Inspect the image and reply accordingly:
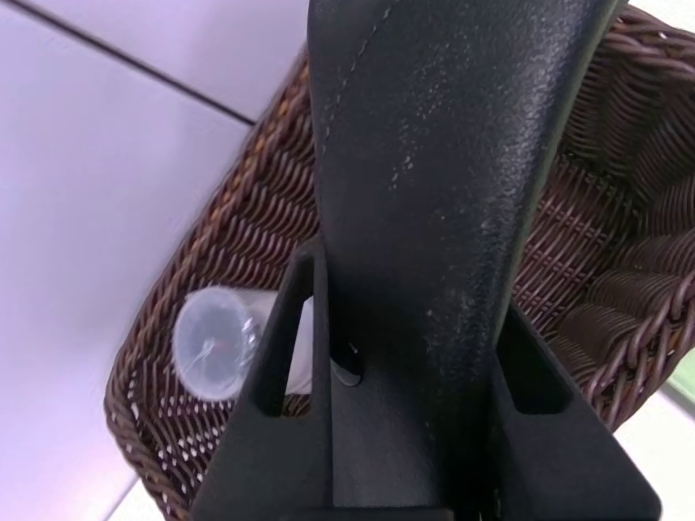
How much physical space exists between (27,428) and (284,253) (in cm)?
18.5

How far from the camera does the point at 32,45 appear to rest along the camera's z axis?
0.177 meters

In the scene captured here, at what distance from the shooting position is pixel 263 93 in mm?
249

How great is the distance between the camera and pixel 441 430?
85mm

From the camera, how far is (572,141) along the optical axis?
0.872 feet

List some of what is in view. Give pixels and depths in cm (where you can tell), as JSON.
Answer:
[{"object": "clear cap", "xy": [215, 343]}, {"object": "dark brown basket", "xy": [683, 182], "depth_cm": 21.1}]

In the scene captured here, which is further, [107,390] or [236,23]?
[107,390]

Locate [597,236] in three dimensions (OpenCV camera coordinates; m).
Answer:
(0.127, -0.012, 0.266)

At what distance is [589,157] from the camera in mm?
266

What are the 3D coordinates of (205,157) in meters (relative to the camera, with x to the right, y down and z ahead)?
(-0.067, -0.049, 0.250)

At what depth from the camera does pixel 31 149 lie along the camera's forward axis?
19.8 centimetres

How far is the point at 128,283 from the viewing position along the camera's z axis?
27.1 cm

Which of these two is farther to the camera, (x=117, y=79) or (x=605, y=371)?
(x=117, y=79)

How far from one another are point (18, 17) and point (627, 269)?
10.24 inches

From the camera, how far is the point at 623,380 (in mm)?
177

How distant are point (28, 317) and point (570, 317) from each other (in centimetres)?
26.6

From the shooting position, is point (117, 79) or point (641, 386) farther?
point (117, 79)

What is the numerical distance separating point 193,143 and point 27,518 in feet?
1.012
